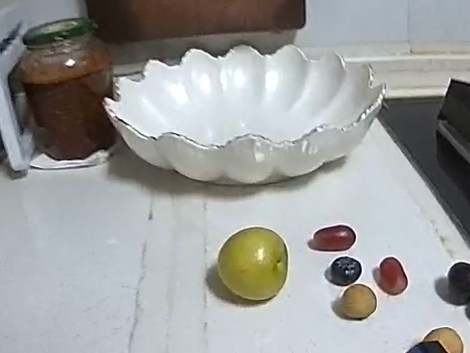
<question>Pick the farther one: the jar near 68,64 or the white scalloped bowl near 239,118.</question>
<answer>the white scalloped bowl</answer>
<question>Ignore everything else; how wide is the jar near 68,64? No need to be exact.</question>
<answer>around 9 cm</answer>
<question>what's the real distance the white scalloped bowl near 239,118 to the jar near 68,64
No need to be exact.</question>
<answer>around 21 cm</answer>
